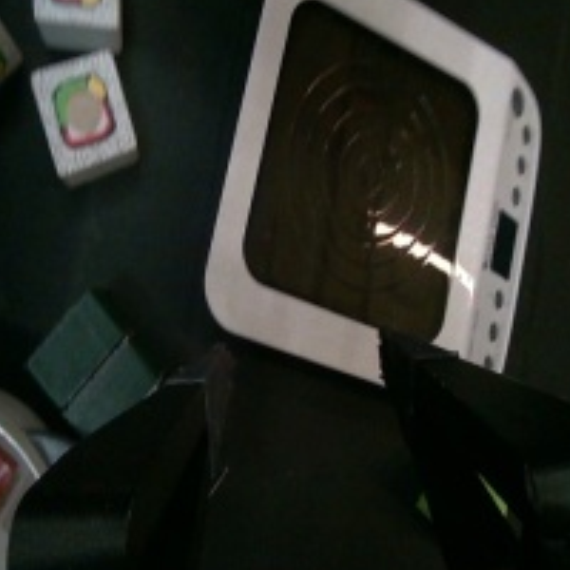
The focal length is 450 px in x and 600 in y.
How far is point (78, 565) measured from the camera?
0.069 metres

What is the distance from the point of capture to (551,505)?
0.070 metres

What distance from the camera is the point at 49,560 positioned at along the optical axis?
69mm

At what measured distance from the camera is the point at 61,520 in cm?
7.0
